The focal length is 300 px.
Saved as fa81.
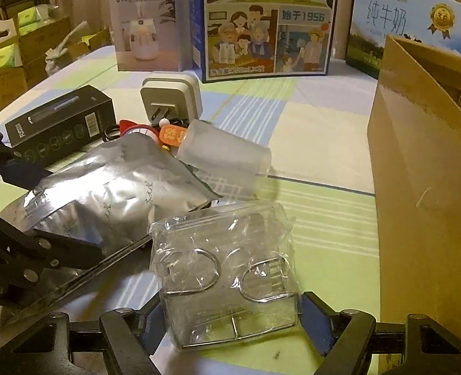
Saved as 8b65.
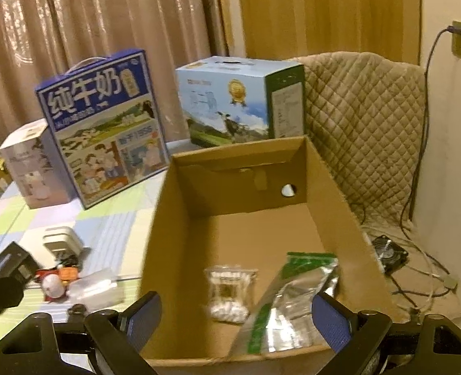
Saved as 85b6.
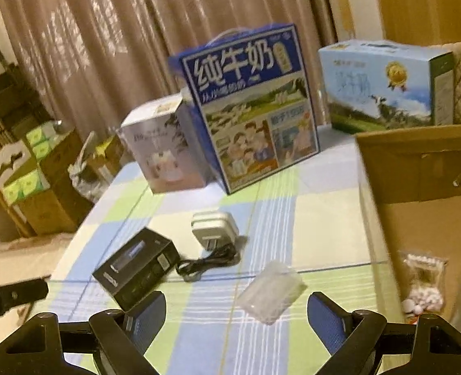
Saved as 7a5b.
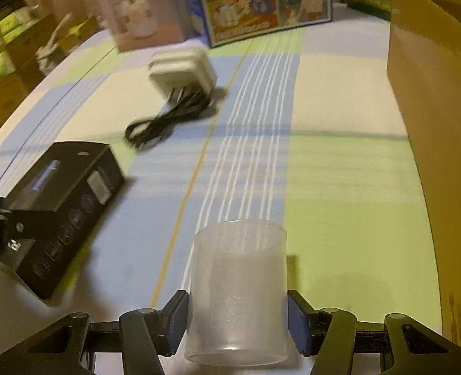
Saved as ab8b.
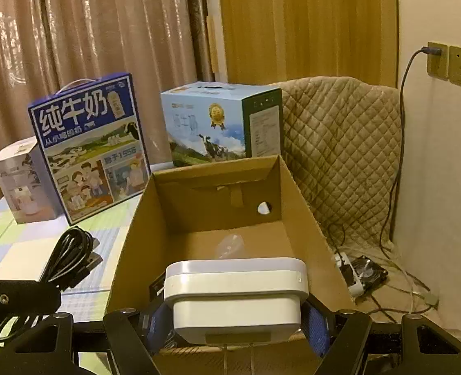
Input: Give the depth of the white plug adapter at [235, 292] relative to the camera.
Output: 109 millimetres.
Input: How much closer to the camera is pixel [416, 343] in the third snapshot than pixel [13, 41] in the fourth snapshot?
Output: 803 millimetres.
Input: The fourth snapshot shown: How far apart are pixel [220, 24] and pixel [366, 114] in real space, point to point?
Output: 261 millimetres.
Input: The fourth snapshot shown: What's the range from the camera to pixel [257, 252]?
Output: 132 millimetres.
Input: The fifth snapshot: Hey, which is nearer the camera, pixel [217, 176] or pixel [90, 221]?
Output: Pixel [217, 176].
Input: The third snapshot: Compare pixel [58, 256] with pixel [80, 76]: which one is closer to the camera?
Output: Pixel [58, 256].
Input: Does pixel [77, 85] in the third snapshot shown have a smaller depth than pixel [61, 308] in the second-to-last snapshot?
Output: No.
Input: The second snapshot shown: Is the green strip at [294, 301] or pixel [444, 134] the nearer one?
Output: The green strip at [294, 301].
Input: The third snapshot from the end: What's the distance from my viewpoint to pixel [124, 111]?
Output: 1745 millimetres.
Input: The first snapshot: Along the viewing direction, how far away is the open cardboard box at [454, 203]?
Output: 99 millimetres.
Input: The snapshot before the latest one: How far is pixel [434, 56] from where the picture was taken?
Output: 159 millimetres.
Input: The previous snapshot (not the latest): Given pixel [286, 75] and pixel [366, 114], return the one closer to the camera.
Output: Pixel [366, 114].
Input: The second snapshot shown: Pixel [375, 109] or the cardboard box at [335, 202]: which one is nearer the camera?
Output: The cardboard box at [335, 202].
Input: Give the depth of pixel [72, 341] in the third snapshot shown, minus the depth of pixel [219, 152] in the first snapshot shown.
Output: -187 millimetres.
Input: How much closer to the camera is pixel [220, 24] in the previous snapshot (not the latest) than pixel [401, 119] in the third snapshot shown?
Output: 113 millimetres.
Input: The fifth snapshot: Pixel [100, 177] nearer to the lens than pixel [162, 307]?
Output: No.
